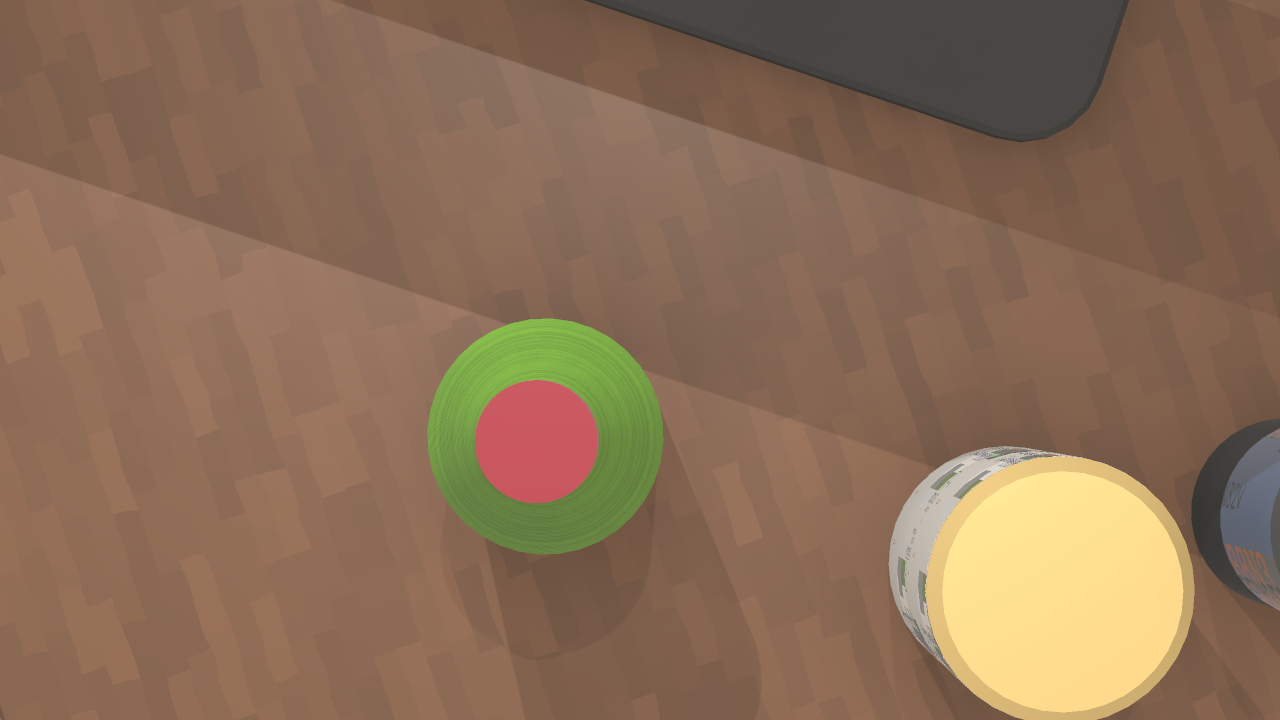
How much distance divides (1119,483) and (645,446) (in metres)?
0.134

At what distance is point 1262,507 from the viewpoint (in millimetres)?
695

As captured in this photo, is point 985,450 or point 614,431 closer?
point 614,431

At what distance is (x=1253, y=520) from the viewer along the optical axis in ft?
2.306

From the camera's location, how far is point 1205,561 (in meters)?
0.782

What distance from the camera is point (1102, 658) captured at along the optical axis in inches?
26.47

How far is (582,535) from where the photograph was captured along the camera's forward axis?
25.44 inches

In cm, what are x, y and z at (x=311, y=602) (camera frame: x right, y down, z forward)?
(-10.5, 7.7, 78.2)

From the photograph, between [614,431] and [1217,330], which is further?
[1217,330]

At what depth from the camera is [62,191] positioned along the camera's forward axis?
30.85 inches

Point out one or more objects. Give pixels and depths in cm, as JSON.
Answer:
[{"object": "bottle", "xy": [545, 436], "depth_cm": 59.7}]

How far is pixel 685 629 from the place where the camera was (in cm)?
78.2

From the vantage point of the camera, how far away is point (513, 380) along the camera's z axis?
62.4 cm

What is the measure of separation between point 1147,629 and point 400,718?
9.64 inches

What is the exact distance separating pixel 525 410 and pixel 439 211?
0.652 ft

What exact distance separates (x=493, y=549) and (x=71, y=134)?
18.9 centimetres

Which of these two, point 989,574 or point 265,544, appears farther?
point 265,544

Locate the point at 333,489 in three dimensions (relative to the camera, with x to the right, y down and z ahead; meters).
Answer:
(-0.098, 0.041, 0.783)
